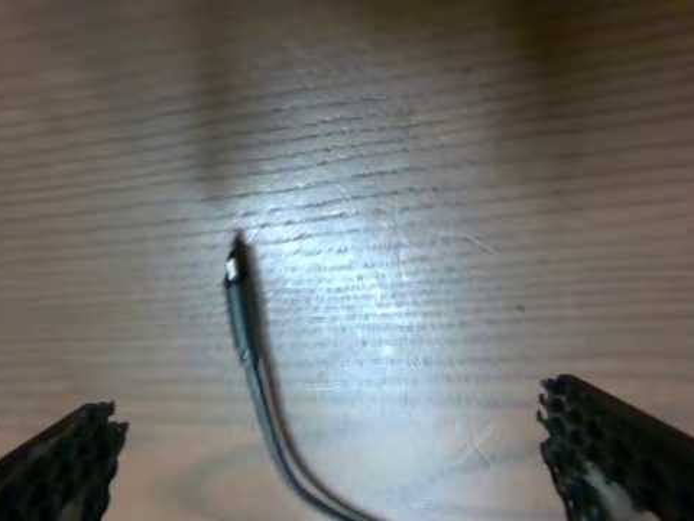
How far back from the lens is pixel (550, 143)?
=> About 11.8 cm
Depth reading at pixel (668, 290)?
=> About 14.0 cm
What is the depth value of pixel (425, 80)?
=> About 11.1 cm
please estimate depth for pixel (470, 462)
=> About 18.1 cm
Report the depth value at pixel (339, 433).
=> About 17.5 cm
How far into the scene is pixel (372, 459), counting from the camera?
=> About 18.3 cm
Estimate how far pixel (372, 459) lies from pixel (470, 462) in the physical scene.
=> About 3.7 cm
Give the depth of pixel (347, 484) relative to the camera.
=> About 19.1 cm
